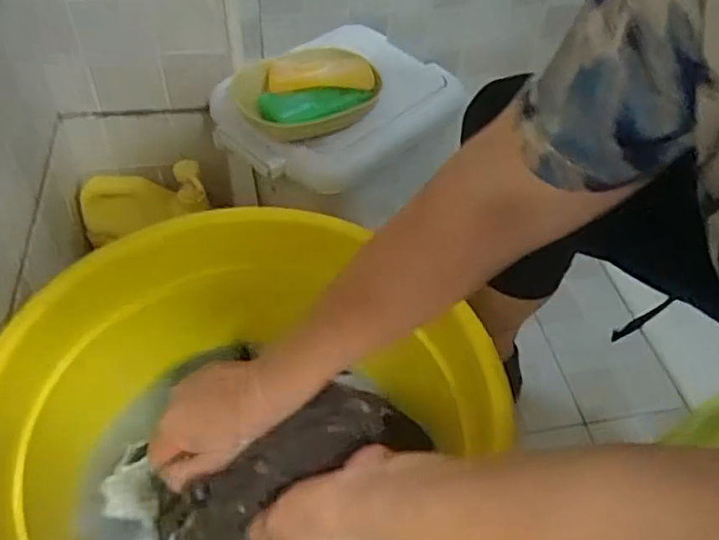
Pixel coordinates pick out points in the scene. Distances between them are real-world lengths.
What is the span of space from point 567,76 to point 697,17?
0.067 m

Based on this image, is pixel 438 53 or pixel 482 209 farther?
pixel 438 53

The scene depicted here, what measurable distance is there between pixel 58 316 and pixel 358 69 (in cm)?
36.3

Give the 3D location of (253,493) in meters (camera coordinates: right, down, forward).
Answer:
(-0.069, 0.145, 0.418)

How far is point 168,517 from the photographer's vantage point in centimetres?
46.3

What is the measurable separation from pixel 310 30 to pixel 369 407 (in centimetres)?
84.6

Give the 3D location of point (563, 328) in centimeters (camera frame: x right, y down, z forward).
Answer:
(28.1, 7.9, 85.0)

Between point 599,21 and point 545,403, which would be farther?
point 545,403

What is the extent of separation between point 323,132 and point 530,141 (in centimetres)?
30.9

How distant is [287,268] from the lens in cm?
58.1

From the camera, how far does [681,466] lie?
0.937 feet

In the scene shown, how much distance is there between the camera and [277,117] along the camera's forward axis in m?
0.575

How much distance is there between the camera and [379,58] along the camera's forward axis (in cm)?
71.1

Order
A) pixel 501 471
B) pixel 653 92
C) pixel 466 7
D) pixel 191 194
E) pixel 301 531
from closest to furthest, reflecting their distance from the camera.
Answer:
pixel 653 92
pixel 501 471
pixel 301 531
pixel 191 194
pixel 466 7

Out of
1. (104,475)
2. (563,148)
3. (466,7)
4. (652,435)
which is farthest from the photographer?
(466,7)

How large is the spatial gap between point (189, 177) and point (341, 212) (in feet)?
0.633

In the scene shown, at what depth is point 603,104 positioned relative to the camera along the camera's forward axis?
277 mm

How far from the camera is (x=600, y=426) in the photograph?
814 mm

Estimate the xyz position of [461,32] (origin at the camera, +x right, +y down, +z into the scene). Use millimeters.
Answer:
(194, -451, 1133)

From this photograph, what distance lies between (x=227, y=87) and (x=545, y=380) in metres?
0.552

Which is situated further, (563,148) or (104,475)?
(104,475)

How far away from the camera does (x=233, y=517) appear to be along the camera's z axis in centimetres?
42.0

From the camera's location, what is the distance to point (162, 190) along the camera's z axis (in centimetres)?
75.7
